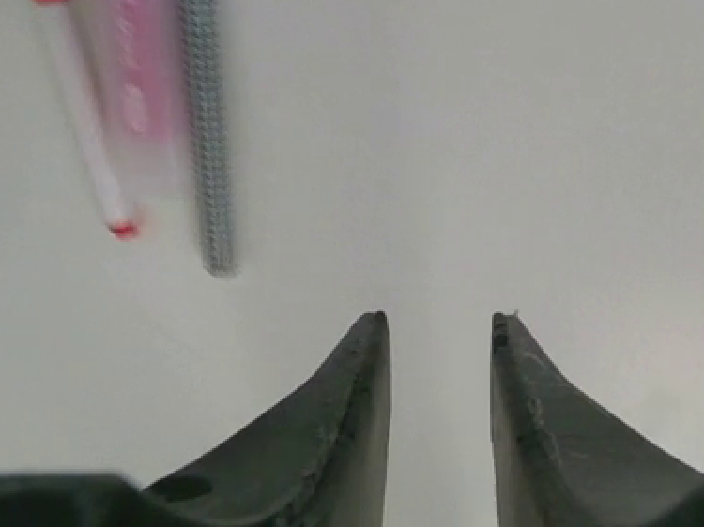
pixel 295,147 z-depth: 0.238m.
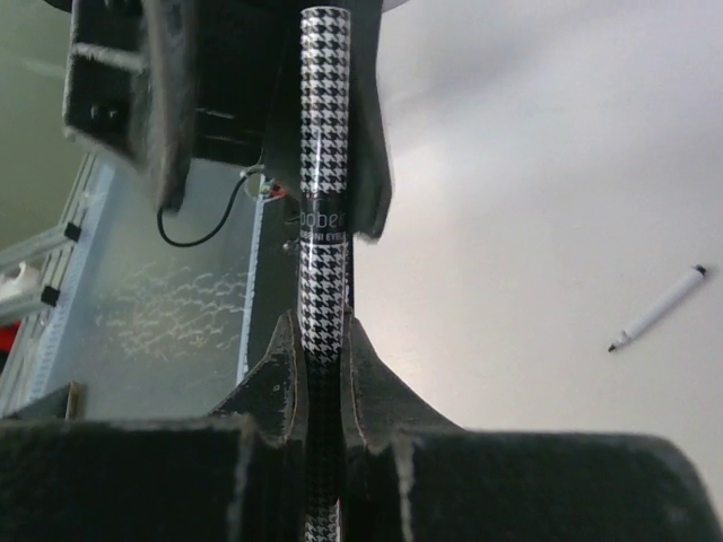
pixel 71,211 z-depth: 0.840m.
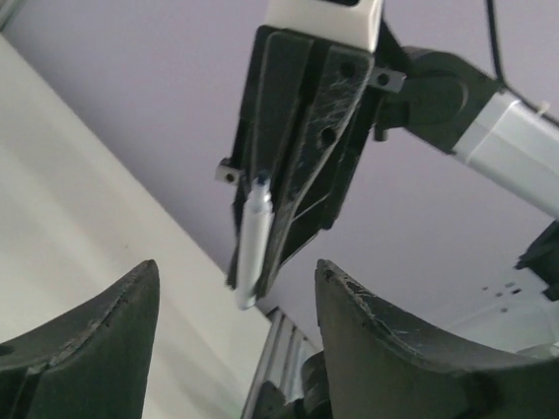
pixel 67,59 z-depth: 0.724m.
